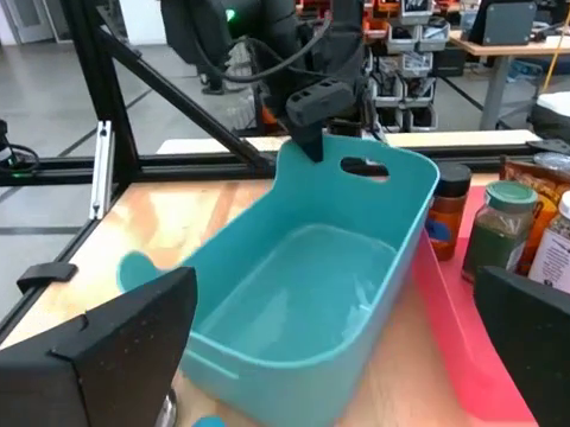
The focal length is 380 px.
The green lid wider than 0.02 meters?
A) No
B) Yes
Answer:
B) Yes
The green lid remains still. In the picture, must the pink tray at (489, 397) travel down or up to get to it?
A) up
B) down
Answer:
A) up
